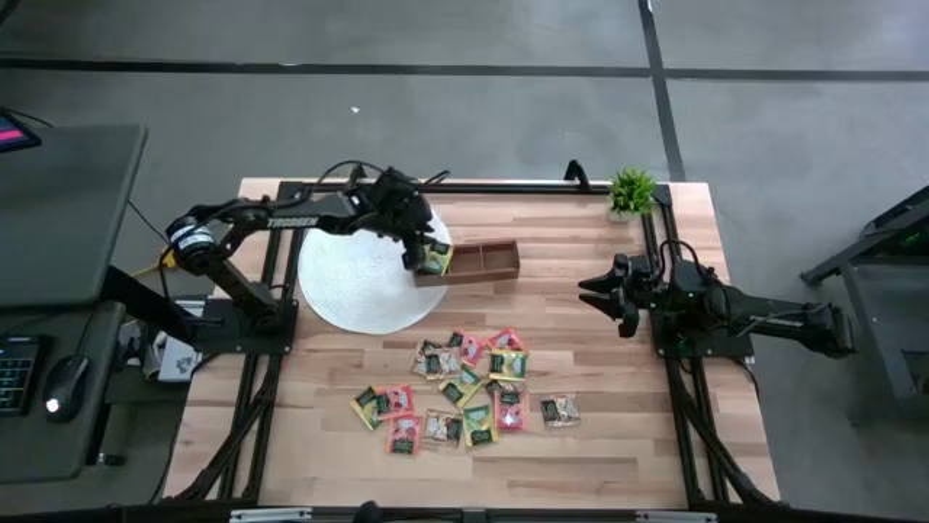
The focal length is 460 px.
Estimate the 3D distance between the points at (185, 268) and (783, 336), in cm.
106.7
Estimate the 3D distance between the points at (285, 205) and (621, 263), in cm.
63.9
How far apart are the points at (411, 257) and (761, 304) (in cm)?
66.5
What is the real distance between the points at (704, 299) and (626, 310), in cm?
14.8
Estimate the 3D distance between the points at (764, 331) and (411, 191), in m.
0.747
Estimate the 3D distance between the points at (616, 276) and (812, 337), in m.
0.378
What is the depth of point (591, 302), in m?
0.892
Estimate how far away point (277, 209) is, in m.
0.740
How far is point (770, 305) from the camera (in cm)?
84.4
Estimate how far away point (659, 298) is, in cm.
86.4
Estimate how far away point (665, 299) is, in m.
0.863
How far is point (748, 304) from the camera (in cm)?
84.9
